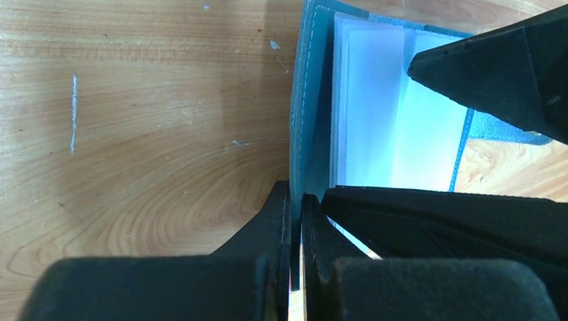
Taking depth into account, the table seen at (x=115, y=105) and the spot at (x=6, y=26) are 32 mm apart.
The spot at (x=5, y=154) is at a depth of 99 mm.
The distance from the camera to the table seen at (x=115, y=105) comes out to 110 mm.
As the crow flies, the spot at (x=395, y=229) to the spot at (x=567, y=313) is 42 mm.
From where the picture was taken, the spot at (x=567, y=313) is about 74 mm away.
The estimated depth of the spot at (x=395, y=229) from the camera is 95 mm.
